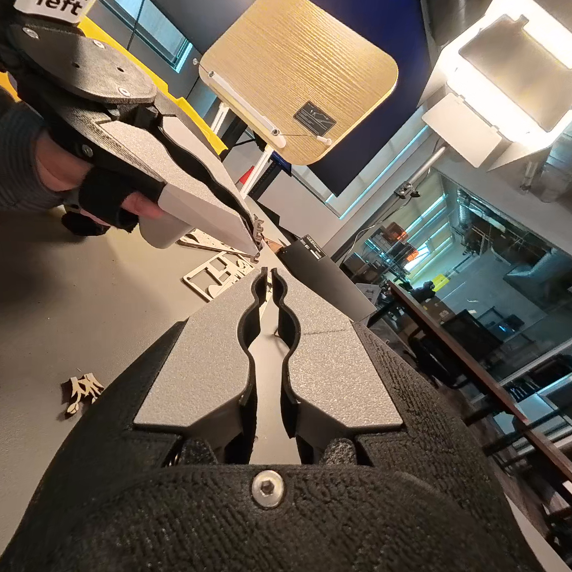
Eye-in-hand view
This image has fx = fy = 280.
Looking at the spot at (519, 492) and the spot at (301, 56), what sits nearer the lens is the spot at (301, 56).
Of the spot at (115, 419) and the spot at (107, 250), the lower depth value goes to the spot at (115, 419).
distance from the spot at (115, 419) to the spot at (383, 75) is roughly 60 centimeters
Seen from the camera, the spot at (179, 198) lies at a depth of 15 centimeters.
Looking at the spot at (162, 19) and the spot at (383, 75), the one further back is the spot at (162, 19).
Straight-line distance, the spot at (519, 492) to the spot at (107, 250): 460 centimeters.
